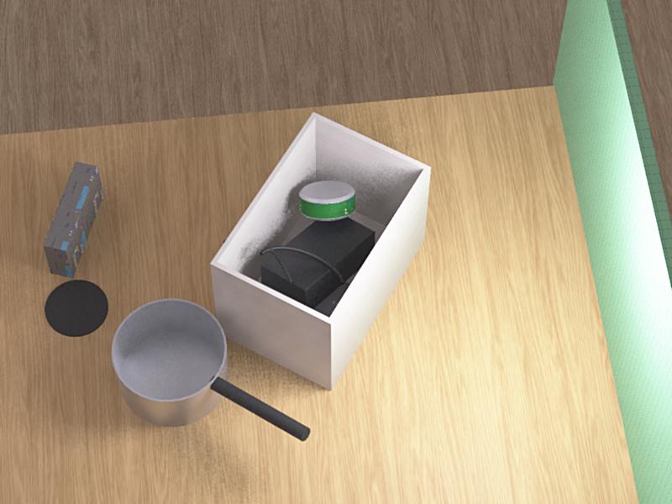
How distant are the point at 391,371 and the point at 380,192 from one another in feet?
0.911

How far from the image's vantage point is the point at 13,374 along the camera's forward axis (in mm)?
2835

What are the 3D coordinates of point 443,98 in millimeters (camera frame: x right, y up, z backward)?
(179, 254, -3086)

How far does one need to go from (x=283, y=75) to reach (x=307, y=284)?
4.712ft

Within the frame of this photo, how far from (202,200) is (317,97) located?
113.1cm

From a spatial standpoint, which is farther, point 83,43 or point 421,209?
point 83,43

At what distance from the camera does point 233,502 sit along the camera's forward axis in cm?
273.3

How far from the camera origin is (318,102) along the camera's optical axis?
406.9 cm

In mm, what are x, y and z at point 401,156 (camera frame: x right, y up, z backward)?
(98, 142, -2769)

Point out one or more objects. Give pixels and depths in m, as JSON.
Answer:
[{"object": "box", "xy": [73, 219], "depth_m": 2.866}, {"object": "can", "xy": [327, 201], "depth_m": 2.799}]

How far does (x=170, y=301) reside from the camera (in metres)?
2.792

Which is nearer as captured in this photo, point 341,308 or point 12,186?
point 341,308

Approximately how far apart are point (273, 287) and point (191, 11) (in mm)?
1547

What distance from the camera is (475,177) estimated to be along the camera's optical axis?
9.876 feet

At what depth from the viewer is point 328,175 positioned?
2.924 m

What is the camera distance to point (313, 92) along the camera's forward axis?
4081mm

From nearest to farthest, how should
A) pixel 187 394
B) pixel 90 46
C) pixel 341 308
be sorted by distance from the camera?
pixel 341 308
pixel 187 394
pixel 90 46

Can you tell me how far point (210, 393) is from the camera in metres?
2.748
